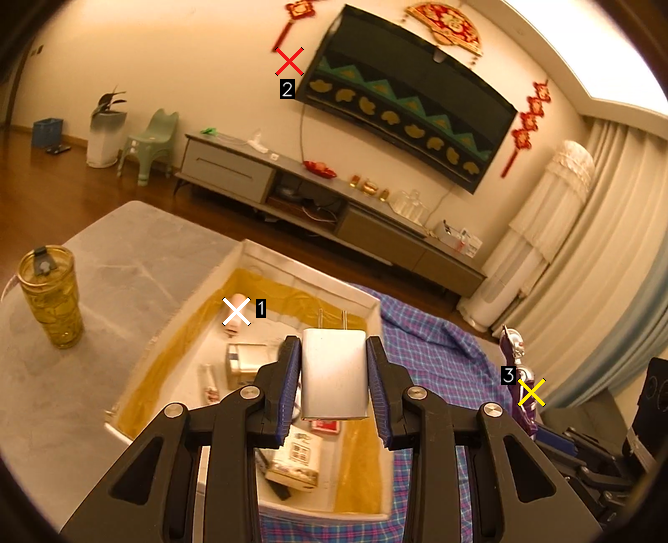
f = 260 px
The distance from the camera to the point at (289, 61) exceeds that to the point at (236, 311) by 90.6 centimetres.
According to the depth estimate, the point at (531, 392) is 9.6 centimetres from the camera.
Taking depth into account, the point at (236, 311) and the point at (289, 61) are 175.2 centimetres apart.
